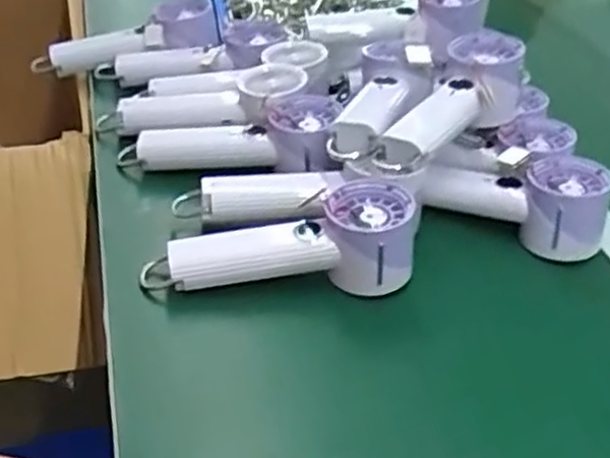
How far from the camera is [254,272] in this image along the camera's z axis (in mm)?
534

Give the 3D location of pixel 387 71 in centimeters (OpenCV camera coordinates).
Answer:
(7.1, -13.6, 65.8)

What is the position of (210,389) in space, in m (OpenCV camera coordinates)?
(-0.074, 0.125, 0.585)

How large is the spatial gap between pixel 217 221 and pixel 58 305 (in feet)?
0.692

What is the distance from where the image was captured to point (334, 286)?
21.98 inches

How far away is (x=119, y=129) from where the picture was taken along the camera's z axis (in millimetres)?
700

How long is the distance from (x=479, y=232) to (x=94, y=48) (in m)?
0.449

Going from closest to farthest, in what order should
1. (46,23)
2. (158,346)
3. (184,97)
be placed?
(158,346) → (184,97) → (46,23)

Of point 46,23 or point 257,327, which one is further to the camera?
point 46,23

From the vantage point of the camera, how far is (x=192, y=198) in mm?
593

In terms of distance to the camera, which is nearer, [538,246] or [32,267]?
[538,246]

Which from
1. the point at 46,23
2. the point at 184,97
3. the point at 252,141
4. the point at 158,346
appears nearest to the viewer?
the point at 158,346

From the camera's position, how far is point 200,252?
0.537m

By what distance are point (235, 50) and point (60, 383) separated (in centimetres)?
36.5

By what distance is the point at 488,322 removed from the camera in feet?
2.165

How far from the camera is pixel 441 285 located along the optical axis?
65.5 cm

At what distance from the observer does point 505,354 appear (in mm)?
666

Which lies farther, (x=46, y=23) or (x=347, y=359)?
(x=46, y=23)

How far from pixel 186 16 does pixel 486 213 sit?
0.388 metres

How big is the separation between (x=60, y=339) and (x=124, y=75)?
27.7 centimetres

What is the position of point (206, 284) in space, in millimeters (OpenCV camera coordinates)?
(-70, 39, 533)

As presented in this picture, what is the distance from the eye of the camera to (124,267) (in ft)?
1.817
